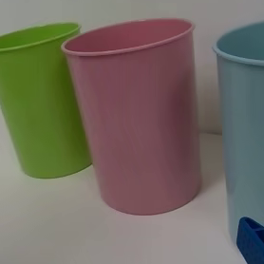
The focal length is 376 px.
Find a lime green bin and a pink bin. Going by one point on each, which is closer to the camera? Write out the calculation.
Lime green bin: at (43, 98), depth ~ 55.3 cm
Pink bin: at (141, 116), depth ~ 42.4 cm
Compare the depths: 42.4 < 55.3
Closer: pink bin
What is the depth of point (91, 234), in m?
0.47
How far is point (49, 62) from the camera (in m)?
0.53
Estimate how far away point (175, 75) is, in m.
0.41
